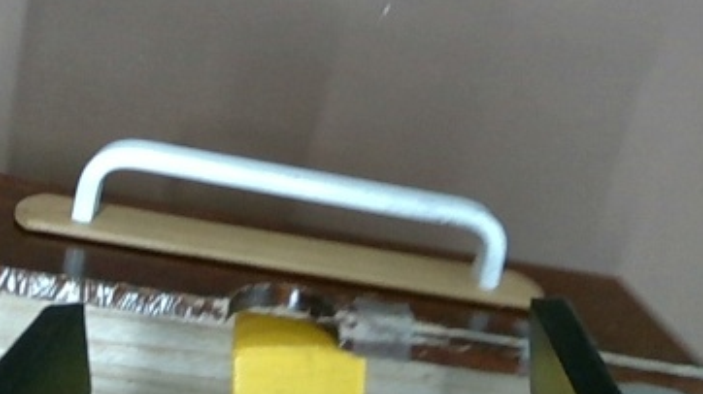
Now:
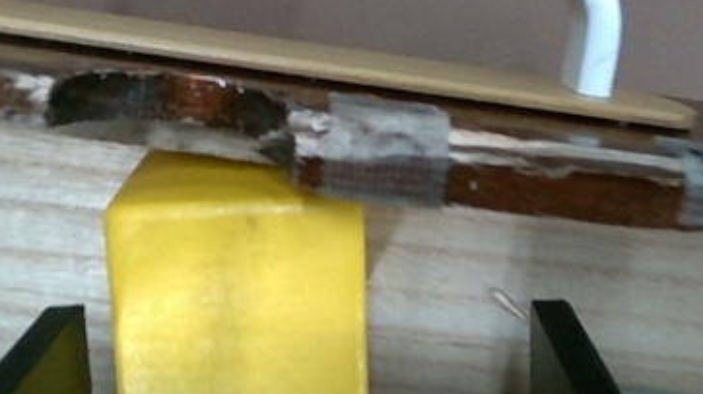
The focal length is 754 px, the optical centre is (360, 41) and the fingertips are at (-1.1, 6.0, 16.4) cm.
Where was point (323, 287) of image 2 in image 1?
[343, 386]
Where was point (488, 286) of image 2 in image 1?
[424, 368]
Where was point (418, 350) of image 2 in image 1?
out of view
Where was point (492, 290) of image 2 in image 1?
[426, 376]
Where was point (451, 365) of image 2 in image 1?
out of view
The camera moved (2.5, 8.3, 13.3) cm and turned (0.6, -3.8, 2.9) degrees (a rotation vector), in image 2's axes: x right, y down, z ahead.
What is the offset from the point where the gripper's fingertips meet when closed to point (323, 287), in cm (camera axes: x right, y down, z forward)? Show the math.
Same point in image 1: (343, 386)
Lens distortion: small
Without the rotation = (343, 386) rotated by (-0.6, 3.8, -2.9) degrees = (411, 395)
Parallax in y = 395 − 287 = 108 px
Pixels from centre = 395 − 41 = 354 px
Depth = (focal length × move down − pixels from centre × move ahead) / parallax = (754 × 8.3 − 354 × 13.3) / 108 = (6258.2 − 4708.2) / 108 = 1550 / 108 = 14.4 cm
Right of the camera = (x − centre x) × depth / focal length = (323 − 360) × 14.4 / 754 = -0.7 cm
Down from the camera = (y − centre y) × depth / focal length = (287 − 41) × 14.4 / 754 = 4.7 cm
Offset = (right, down, depth) − fingertips = (-0.7, 4.7, 14.4) − (-1.1, 6.0, 16.4) = (0.4, -1.3, -2.0) cm
Between the fingers? maybe
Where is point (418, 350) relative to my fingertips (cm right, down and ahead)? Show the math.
Same point in image 1: out of view, so can't triangulate
Estimated depth ≈ 19.4 cm
Right of the camera = (x − centre x) × depth / focal length = (418 − 360) × 19.4 / 754 = 1.5 cm
Down from the camera = (y − centre y) × depth / focal length = (350 − 41) × 19.4 / 754 = 8.0 cm
Offset = (right, down, depth) − fingertips = (1.5, 8.0, 19.4) − (-1.1, 6.0, 16.4) = (2.6, 2.0, 3.0) cm
Between the fingers? no
